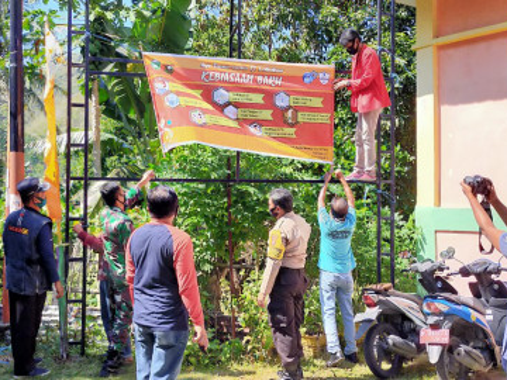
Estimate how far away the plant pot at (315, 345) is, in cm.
676.2
